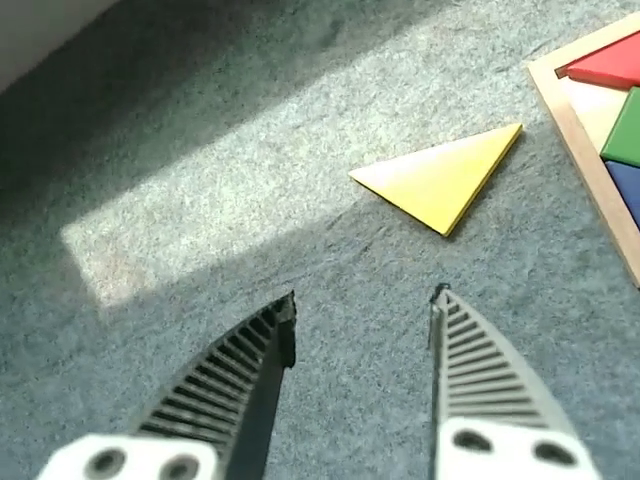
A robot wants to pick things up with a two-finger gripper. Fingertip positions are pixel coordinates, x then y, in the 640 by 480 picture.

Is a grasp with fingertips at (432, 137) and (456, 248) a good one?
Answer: Yes

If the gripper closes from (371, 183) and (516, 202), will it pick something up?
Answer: No

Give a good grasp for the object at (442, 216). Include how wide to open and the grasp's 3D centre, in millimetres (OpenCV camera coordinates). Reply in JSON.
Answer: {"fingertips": [[431, 131], [453, 256]], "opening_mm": 71, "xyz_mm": [66, -26, 245]}

